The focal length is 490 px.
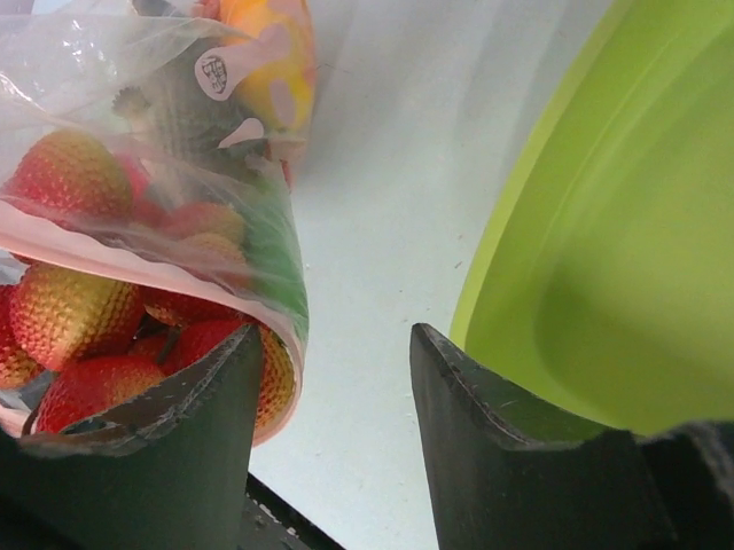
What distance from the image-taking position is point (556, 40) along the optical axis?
0.955ft

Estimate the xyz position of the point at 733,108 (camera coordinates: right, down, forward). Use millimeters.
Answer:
(183, -83, 256)

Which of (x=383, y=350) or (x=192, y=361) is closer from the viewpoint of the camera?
(x=192, y=361)

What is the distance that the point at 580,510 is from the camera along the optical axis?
0.174ft

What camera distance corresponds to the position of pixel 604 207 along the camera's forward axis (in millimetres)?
279

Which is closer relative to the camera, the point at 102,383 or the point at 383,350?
the point at 102,383

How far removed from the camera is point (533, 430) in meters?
0.072

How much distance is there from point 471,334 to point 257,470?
0.232 meters

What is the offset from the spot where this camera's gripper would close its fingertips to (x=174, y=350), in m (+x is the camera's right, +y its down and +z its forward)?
(-0.052, 0.006, 0.004)

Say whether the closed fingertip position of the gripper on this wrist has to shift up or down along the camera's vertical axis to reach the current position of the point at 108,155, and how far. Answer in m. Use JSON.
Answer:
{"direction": "up", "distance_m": 0.058}

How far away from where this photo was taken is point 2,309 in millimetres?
159

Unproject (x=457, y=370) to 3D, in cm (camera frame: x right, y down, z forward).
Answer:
(1.8, 2.0, 10.3)

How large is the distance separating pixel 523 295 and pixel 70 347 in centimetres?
22.3

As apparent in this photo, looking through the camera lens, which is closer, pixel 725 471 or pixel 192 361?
pixel 725 471

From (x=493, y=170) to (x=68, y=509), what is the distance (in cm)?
29.4

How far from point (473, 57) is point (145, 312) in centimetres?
25.4

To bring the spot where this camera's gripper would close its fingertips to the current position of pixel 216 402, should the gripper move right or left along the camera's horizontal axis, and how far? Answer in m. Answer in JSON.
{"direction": "left", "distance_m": 0.019}

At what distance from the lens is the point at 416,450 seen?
32.8cm

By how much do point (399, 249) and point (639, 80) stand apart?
0.524 feet

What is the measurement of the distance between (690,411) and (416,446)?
15.5cm

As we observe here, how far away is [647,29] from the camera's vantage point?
22.5cm

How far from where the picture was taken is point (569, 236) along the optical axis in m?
0.284

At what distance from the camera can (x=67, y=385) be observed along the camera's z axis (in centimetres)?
13.3

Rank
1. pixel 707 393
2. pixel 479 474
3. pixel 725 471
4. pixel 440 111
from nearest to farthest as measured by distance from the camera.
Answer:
pixel 725 471 → pixel 479 474 → pixel 707 393 → pixel 440 111

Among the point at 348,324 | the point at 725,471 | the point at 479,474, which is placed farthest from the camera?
the point at 348,324

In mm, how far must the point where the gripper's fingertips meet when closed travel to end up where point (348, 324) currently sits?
199

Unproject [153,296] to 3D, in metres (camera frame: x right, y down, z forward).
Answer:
(-0.069, 0.007, 0.154)
